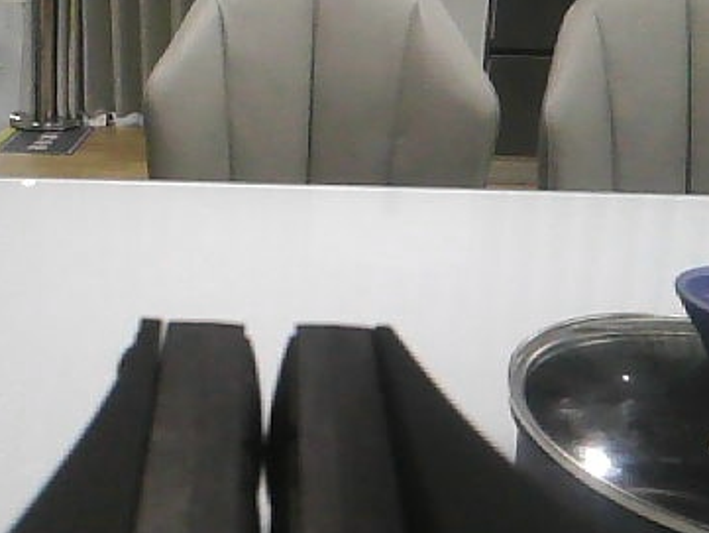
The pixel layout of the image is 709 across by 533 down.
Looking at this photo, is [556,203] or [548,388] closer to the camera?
[548,388]

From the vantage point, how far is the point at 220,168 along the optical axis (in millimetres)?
1329

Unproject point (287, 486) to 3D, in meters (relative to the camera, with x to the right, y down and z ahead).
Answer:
(-0.006, 0.020, 0.092)

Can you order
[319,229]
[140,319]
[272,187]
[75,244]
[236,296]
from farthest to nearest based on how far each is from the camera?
[272,187], [319,229], [75,244], [236,296], [140,319]

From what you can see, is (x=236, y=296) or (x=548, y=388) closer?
(x=548, y=388)

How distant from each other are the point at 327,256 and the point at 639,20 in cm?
81.2

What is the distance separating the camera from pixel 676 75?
1.382 meters

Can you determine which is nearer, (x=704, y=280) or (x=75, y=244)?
(x=704, y=280)

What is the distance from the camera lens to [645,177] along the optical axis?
1383mm

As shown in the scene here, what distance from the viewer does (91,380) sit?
55.0 cm

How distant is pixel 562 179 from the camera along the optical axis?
50.59 inches

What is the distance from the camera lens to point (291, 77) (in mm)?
1363

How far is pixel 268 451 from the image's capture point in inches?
3.94

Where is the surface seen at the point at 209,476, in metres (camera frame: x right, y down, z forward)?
(-0.013, 0.019, 0.090)

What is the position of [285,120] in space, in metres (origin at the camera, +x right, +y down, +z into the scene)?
(-0.098, -0.208, 1.369)

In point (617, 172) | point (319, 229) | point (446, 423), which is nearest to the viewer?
point (446, 423)

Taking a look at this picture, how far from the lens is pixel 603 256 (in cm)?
79.1

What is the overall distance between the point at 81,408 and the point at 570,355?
259 millimetres

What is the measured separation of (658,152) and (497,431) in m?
0.954

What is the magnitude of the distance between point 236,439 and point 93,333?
20.91 inches

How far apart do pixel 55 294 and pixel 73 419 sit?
0.548 ft

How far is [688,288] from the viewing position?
1.202 feet

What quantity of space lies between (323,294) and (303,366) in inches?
22.94
